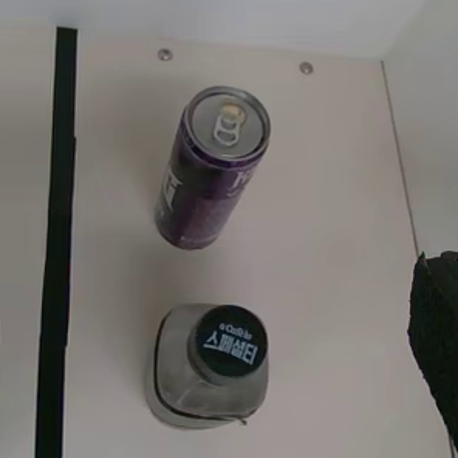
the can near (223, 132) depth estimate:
37 cm
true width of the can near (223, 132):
5 cm
